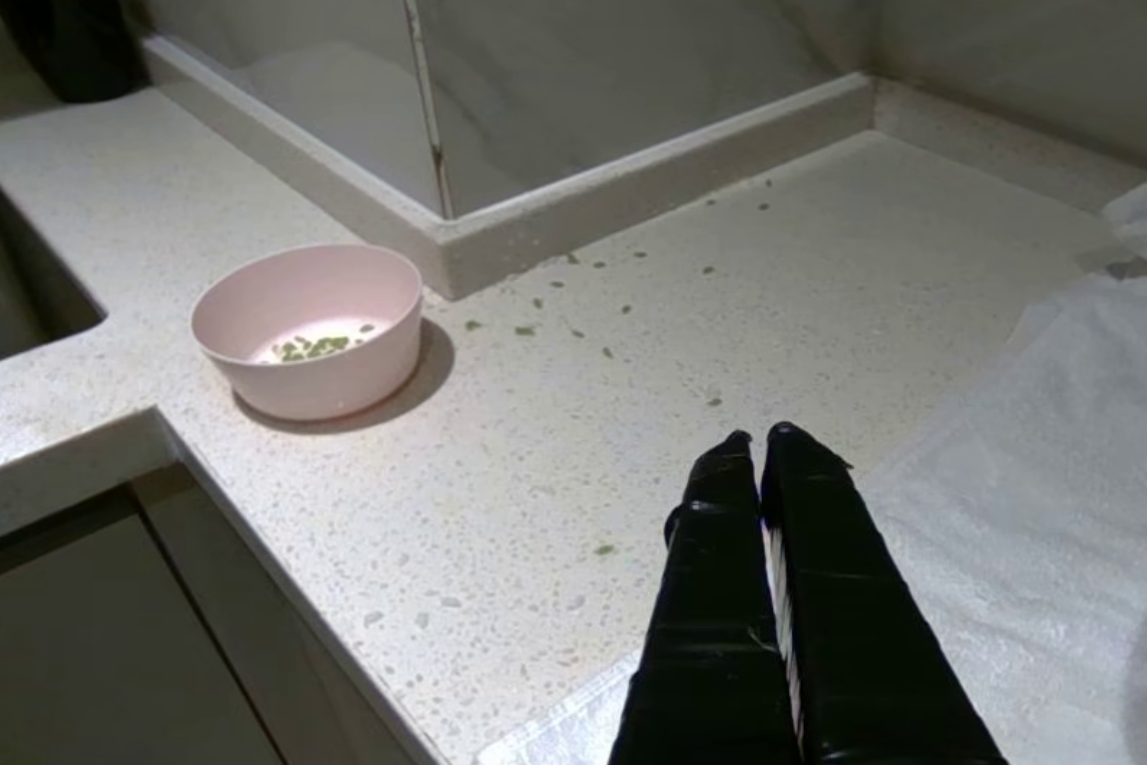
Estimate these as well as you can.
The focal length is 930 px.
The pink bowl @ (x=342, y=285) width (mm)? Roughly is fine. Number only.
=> 122
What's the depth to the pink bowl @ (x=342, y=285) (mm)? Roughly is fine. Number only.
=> 556
